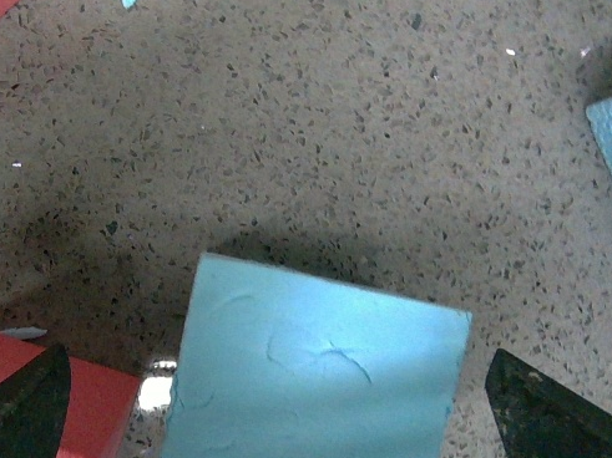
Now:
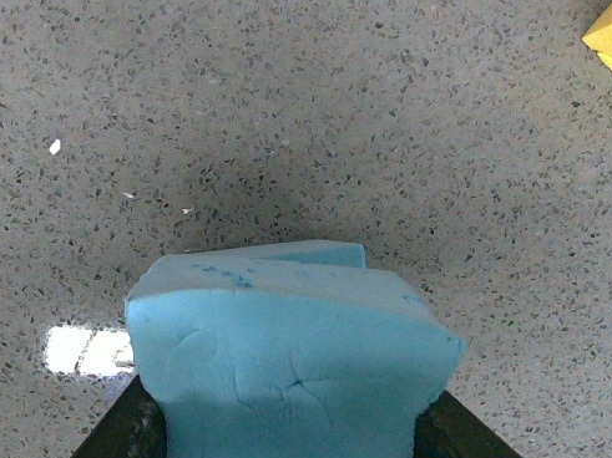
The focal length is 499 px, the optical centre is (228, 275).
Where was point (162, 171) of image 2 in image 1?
[548, 9]
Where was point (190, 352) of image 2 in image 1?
moved
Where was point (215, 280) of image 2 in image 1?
moved
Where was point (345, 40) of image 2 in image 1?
out of view
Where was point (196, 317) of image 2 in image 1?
moved
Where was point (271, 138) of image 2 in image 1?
out of view
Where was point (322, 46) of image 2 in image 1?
out of view
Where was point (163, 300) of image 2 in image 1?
moved
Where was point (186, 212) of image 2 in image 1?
[588, 49]
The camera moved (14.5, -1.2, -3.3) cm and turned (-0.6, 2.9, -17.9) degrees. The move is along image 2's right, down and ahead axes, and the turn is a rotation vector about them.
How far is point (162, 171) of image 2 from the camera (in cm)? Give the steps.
In image 1: (548, 9)
Lens distortion: small
Without the rotation = (548, 9) rotated by (0.6, -2.9, 17.9) degrees = (579, 116)
Disparity in x = 579 - 162 = 417 px
Pixels from centre = 579 - 228 = 351 px
Depth = (focal length * move right - pixels from centre * move ahead) / disparity = (499 * 14.5 - 351 * (-3.3)) / 417 = (7235.5 - (-1158.3)) / 417 = 8393.8 / 417 = 20.1 cm
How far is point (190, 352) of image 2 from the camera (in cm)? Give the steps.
In image 1: it moved, so can't triangulate
Estimated depth: about 8.0 cm
